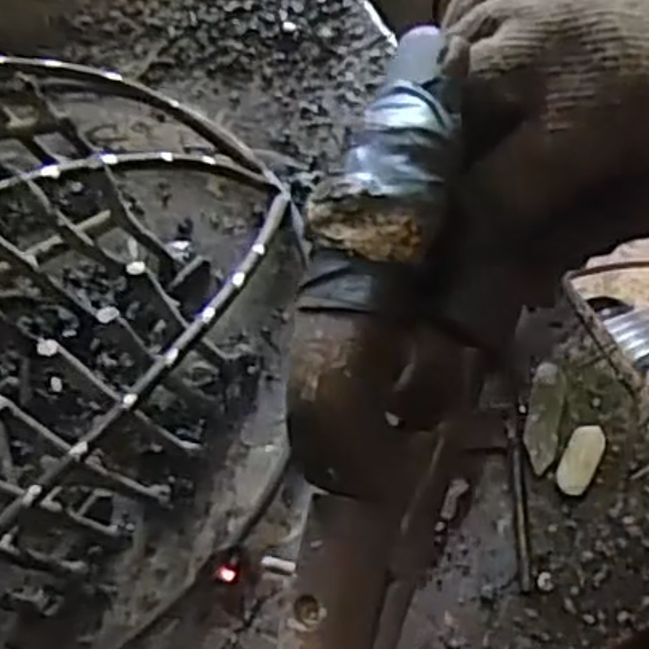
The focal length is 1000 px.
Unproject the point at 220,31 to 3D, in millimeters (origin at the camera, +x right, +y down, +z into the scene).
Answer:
(-42, -120, 420)

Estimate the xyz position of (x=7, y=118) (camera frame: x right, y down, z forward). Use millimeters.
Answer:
(-111, -72, 360)

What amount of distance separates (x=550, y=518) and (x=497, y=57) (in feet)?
0.49

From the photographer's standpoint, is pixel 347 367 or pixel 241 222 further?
pixel 241 222

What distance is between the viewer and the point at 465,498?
33.9 centimetres

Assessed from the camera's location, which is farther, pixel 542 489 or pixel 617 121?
pixel 542 489

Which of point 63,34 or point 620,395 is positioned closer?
point 620,395

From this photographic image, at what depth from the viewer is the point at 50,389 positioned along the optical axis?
0.37 meters

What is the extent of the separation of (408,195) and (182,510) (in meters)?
0.15

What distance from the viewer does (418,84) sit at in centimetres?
27.3

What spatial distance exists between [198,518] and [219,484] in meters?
0.01

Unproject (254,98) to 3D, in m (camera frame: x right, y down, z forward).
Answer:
(-0.028, -0.090, 0.406)

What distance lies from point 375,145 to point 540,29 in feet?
0.21

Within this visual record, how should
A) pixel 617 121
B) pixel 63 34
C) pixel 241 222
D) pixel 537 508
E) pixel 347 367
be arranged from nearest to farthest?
pixel 347 367
pixel 617 121
pixel 537 508
pixel 241 222
pixel 63 34

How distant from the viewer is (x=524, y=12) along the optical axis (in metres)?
0.29

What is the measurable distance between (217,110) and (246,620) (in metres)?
0.20

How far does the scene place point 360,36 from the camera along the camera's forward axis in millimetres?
405

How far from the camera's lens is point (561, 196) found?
29.2 centimetres

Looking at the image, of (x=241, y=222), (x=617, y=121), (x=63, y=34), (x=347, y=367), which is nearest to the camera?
(x=347, y=367)

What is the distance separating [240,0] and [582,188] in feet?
0.64

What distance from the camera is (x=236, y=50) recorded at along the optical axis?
416 millimetres

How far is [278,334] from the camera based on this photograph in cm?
37.0

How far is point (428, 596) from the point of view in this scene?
1.071 feet
